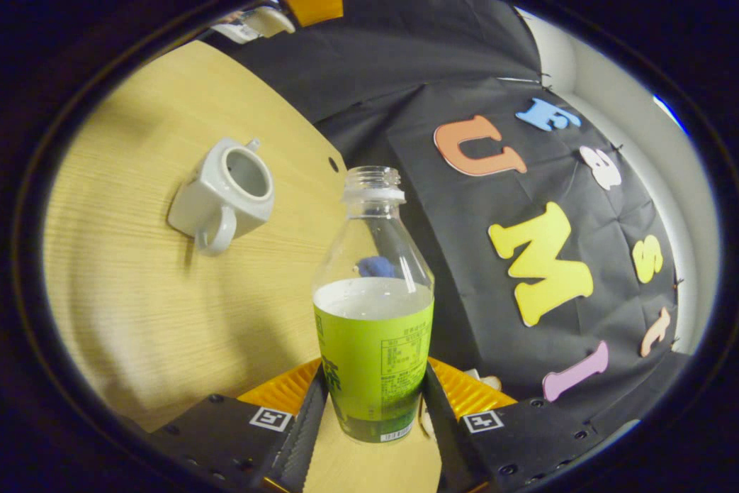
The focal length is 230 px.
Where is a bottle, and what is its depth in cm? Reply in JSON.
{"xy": [373, 284], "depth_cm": 9.1}
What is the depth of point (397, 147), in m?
0.709
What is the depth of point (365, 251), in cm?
9.6
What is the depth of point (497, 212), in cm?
61.4
